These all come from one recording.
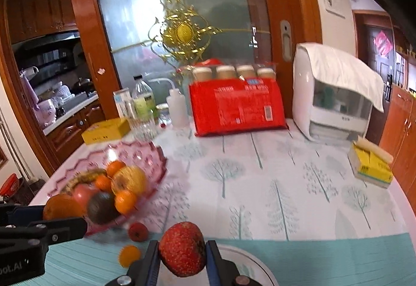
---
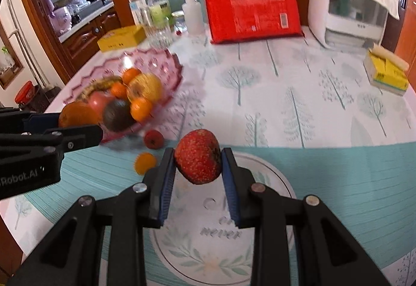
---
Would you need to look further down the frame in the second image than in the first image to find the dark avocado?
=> no
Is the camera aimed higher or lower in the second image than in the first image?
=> lower
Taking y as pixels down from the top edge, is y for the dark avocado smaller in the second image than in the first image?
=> yes
